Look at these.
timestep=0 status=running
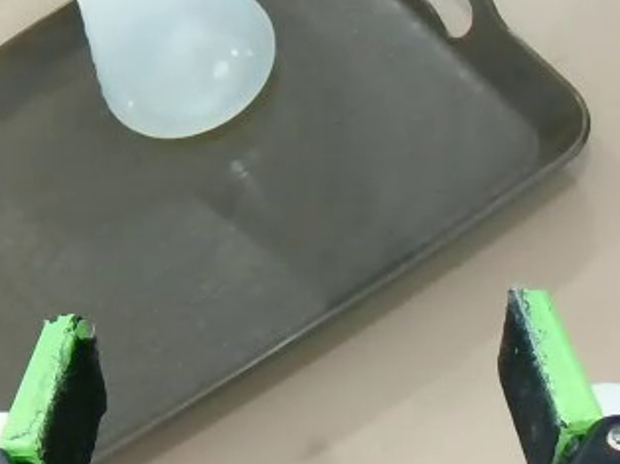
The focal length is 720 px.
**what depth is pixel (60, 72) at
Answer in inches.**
17.4

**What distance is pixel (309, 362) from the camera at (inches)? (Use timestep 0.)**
12.8

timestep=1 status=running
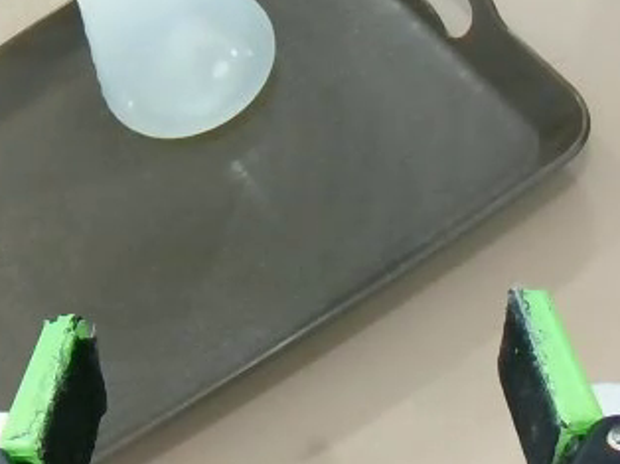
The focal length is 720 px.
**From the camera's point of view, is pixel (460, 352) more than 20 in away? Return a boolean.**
false

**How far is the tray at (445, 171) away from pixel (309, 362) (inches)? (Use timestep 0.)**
4.5

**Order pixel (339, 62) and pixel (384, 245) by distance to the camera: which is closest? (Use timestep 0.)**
pixel (384, 245)

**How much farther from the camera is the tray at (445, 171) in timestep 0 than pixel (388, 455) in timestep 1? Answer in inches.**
2.0

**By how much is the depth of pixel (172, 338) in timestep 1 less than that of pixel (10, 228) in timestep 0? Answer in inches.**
2.1

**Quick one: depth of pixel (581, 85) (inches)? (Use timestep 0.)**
13.9

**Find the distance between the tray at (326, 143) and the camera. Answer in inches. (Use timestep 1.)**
14.6

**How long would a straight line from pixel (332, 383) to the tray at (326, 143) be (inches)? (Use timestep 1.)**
4.9

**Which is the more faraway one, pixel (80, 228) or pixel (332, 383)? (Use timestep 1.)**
pixel (80, 228)

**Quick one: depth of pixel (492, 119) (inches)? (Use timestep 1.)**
13.9

